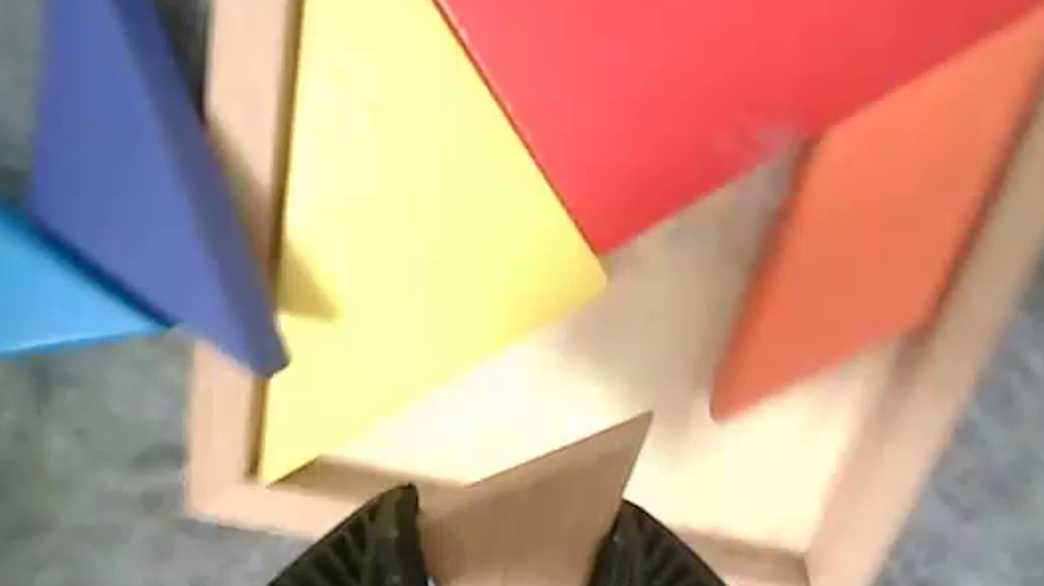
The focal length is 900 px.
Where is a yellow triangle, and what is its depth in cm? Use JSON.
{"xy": [407, 248], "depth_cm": 13.8}
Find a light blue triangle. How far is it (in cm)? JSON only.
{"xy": [0, 276], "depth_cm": 14.1}
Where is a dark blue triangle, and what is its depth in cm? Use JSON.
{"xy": [129, 149], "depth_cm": 12.9}
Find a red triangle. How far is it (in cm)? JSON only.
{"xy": [694, 50], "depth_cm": 12.3}
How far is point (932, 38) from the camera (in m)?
0.121
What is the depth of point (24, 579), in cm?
18.5
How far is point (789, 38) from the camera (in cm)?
12.2
